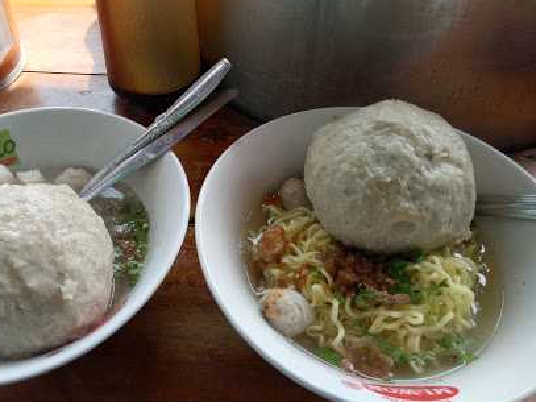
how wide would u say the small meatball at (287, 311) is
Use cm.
I'd put it at 3cm.
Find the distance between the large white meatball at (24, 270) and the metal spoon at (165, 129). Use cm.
Close to 13cm.
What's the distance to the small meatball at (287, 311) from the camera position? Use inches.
Its depth is about 15in.
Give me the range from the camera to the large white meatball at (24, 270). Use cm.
It's 35cm away.
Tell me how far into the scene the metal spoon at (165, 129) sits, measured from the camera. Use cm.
Estimated at 44cm.
